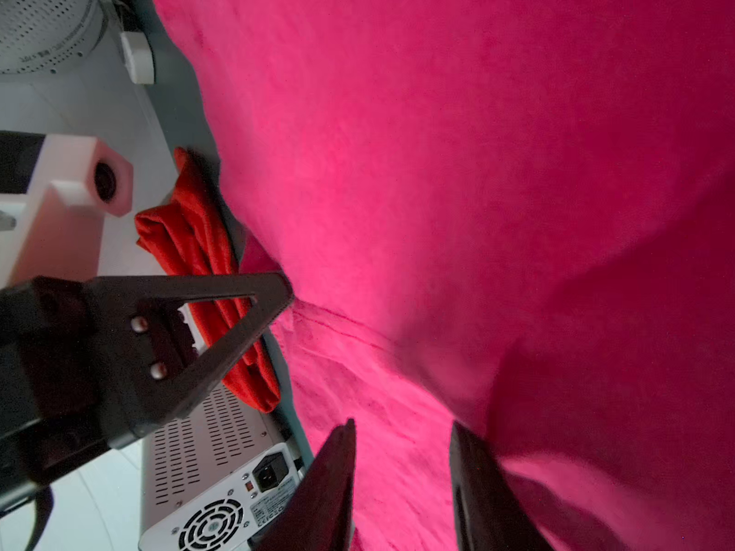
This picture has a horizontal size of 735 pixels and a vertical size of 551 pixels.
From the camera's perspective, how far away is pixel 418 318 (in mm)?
90

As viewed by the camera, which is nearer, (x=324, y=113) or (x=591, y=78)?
(x=591, y=78)

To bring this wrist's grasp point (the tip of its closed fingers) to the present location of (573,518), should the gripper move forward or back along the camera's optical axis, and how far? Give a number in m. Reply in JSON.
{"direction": "back", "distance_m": 0.026}

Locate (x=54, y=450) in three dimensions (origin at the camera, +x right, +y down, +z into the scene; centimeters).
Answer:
(-10.5, 5.5, 11.3)

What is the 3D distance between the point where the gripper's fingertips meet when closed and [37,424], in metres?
0.114

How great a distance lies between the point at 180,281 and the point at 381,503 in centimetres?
14.7

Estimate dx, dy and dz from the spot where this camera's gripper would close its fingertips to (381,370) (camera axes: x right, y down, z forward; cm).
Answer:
(-0.2, -1.7, 2.0)

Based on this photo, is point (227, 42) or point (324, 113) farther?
point (227, 42)

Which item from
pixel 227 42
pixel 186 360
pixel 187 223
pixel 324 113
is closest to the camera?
pixel 324 113

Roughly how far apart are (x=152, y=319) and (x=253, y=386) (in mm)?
200

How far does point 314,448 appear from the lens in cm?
22.5

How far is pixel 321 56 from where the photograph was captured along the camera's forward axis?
7.6 cm

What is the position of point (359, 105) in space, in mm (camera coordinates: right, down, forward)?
(-1, -37, 73)

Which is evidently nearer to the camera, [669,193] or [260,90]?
[669,193]

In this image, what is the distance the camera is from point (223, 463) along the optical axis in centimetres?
35.9

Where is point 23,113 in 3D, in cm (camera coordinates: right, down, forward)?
(-33.5, -14.8, 32.7)

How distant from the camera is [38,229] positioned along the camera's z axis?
143 mm

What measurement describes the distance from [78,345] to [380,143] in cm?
13.4

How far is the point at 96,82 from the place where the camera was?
0.348 metres

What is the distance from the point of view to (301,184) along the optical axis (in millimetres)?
106

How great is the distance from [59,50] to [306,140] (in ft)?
1.294

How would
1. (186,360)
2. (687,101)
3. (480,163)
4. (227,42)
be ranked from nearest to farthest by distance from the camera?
(687,101) → (480,163) → (227,42) → (186,360)

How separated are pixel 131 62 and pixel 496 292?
0.345m

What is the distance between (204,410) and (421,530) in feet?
1.265

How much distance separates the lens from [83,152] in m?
0.156

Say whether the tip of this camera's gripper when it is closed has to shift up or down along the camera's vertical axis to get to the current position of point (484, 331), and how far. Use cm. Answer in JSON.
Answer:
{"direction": "up", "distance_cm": 3.7}

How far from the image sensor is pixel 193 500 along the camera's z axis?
32.9 centimetres
